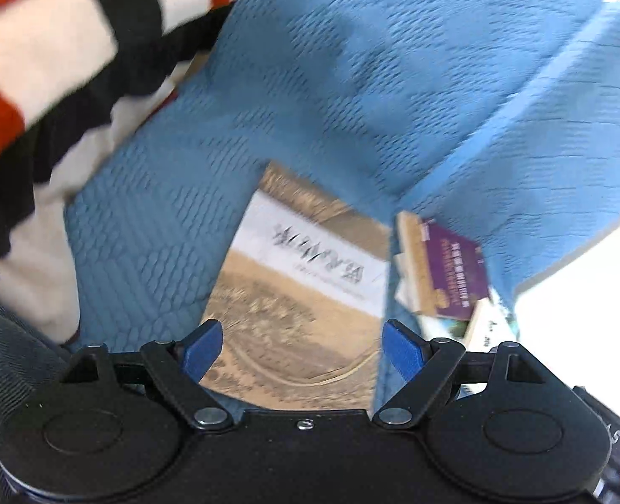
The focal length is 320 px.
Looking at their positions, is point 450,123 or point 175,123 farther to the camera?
point 450,123

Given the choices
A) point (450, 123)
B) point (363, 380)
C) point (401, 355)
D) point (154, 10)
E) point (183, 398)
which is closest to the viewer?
point (183, 398)

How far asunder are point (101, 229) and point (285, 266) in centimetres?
18.2

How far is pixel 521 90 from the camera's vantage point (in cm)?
29.2

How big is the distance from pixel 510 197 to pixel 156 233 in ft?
1.562

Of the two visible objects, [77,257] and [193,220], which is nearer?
[77,257]

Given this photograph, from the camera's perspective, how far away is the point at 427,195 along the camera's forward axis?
42.3 centimetres

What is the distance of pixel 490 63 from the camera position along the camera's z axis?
0.289 m

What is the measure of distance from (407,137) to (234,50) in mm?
254

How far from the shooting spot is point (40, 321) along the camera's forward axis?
0.522 feet

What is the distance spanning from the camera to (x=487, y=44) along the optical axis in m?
0.272

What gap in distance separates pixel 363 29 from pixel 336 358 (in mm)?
366

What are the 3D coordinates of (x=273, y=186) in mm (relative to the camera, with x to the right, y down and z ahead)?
(-40, -72, 346)

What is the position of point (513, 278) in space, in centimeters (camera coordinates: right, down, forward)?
(41.9, 5.3, 55.4)

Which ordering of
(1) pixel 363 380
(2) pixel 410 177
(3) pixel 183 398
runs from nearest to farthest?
1. (3) pixel 183 398
2. (1) pixel 363 380
3. (2) pixel 410 177

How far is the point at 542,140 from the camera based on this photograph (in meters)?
0.318

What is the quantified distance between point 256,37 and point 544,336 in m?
0.767

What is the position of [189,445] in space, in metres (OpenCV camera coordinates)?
(-0.023, 0.038, 0.050)

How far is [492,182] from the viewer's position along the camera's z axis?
0.391 meters

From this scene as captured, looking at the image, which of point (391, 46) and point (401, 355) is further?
point (391, 46)

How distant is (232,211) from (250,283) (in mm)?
79

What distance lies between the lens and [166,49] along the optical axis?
260 millimetres

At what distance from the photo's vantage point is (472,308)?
0.448 m
